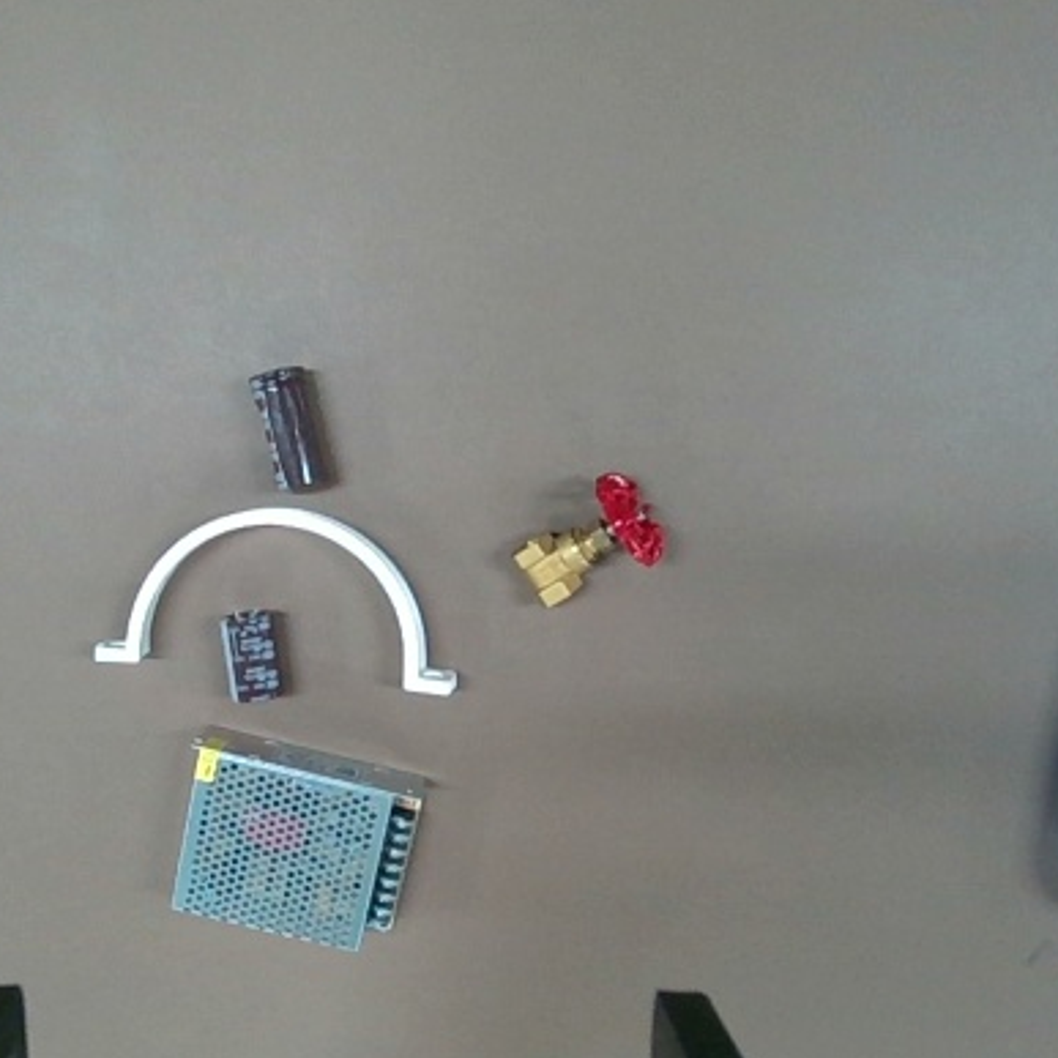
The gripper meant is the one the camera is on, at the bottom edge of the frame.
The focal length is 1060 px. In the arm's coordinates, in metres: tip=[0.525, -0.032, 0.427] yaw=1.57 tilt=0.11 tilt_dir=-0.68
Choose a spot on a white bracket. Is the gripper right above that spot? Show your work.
White bracket: pixel (425, 679)
Spot straight below the gripper: (442, 623)
Gap right in the picture ≈ -0.009 m
Gap up in the picture ≈ -0.027 m
Picture right, in the arm's axes = (cos(yaw), sin(yaw)) = (cos(1.57), sin(1.57)) = (0.001, 1.000)
Picture up, in the arm's axes = (-sin(yaw), cos(yaw)) = (-1.000, 0.001)
Move = gap right × picture right + gap up × picture up = -0.009 × (0.001, 1.000) + (-0.027) × (-1.000, 0.001) = (0.027, -0.009) m
Goal = tip + move = (0.525, -0.032) + (0.027, -0.009) = (0.552, -0.041) m
Distance to move = √(0.027² + (-0.009)²) = 0.028 m
Lined up (within 0.02 m)? 0.028 ≥ 0.02, so no
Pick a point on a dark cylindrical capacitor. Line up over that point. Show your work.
Dark cylindrical capacitor: pixel (282, 392)
Spot straight below the gripper: (442, 623)
Gap right in the picture ≈ -0.080 m
Gap up in the picture ≈ 0.126 m
Picture right, in the arm's axes = (cos(yaw), sin(yaw)) = (cos(1.57), sin(1.57)) = (0.001, 1.000)
Picture up, in the arm's axes = (-sin(yaw), cos(yaw)) = (-1.000, 0.001)
Move = gap right × picture right + gap up × picture up = -0.080 × (0.001, 1.000) + 0.126 × (-1.000, 0.001) = (-0.126, -0.080) m
Goal = tip + move = (0.525, -0.032) + (-0.126, -0.080) = (0.399, -0.112) m
Distance to move = √((-0.126)² + (-0.080)²) = 0.149 m
Lined up before moving (within 0.02 m)? 0.149 ≥ 0.02, so no
